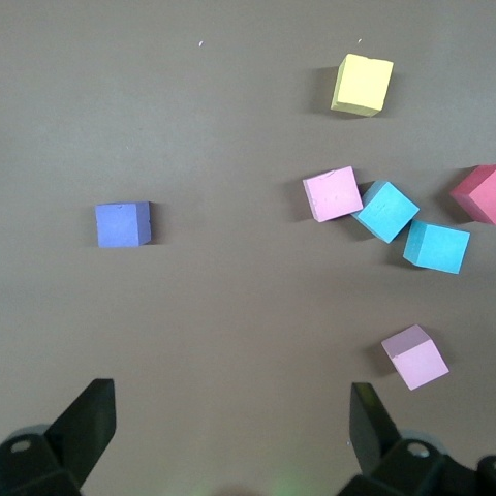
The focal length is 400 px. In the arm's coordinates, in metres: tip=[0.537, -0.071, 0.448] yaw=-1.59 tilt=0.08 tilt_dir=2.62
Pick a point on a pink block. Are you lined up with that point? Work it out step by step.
Pink block: at (332, 191)
Spot straight below the gripper: (263, 245)
Gap right in the picture ≈ 0.095 m
Gap up in the picture ≈ 0.080 m
Picture right, in the arm's axes = (cos(yaw), sin(yaw)) = (cos(-1.59), sin(-1.59)) = (-0.019, -1.000)
Picture up, in the arm's axes = (-sin(yaw), cos(yaw)) = (1.000, -0.019)
Move = gap right × picture right + gap up × picture up = 0.095 × (-0.019, -1.000) + 0.080 × (1.000, -0.019) = (0.078, -0.097) m
Goal = tip + move = (0.537, -0.071) + (0.078, -0.097) = (0.615, -0.168) m
Length of the move = √(0.078² + (-0.097)²) = 0.124 m
Lined up (within 0.02 m)? 0.124 ≥ 0.02, so no
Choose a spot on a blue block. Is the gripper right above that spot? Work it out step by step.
Blue block: at (390, 211)
Spot straight below the gripper: (263, 245)
Gap right in the picture ≈ 0.173 m
Gap up in the picture ≈ 0.053 m
Picture right, in the arm's axes = (cos(yaw), sin(yaw)) = (cos(-1.59), sin(-1.59)) = (-0.019, -1.000)
Picture up, in the arm's axes = (-sin(yaw), cos(yaw)) = (1.000, -0.019)
Move = gap right × picture right + gap up × picture up = 0.173 × (-0.019, -1.000) + 0.053 × (1.000, -0.019) = (0.050, -0.174) m
Goal = tip + move = (0.537, -0.071) + (0.050, -0.174) = (0.587, -0.245) m
Length of the move = √(0.050² + (-0.174)²) = 0.181 m
Lined up (within 0.02 m)? 0.181 ≥ 0.02, so no
